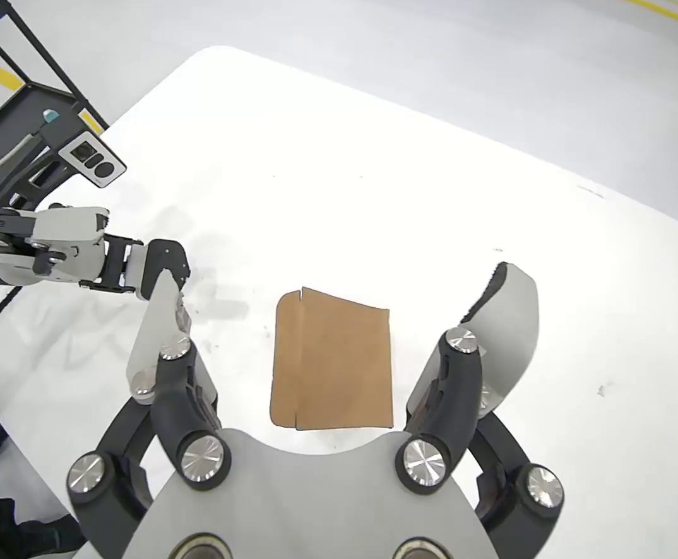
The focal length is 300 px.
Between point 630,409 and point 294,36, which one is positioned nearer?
point 630,409

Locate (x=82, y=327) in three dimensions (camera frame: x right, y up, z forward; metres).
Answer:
(-0.285, -0.054, 0.322)

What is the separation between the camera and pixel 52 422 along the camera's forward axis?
0.951 ft

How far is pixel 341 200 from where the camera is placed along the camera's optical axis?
0.364 metres

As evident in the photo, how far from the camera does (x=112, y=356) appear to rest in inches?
12.23

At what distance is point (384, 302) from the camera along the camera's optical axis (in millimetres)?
320

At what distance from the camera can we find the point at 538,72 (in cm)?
130.6

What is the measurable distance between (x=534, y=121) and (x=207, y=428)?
1.586m

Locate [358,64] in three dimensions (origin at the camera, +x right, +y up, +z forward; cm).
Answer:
(8.6, 102.7, 135.6)

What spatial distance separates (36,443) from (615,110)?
6.624 ft

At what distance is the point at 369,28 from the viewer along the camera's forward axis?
4.741 ft

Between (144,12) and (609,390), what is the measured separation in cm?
254.9

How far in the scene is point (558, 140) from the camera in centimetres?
118.1

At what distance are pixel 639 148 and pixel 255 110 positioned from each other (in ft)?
5.228

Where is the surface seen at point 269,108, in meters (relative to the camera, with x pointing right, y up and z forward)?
(-0.106, 0.248, 0.421)

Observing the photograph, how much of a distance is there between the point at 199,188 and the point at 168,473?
0.311 meters

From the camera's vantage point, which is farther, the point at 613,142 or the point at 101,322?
the point at 613,142

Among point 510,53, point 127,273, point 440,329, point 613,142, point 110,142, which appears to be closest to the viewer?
point 127,273

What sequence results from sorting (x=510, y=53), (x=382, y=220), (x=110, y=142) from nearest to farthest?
(x=382, y=220) < (x=110, y=142) < (x=510, y=53)

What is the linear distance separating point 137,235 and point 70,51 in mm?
2060

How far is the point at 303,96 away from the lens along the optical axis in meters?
0.427

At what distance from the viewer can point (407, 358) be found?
0.301 meters
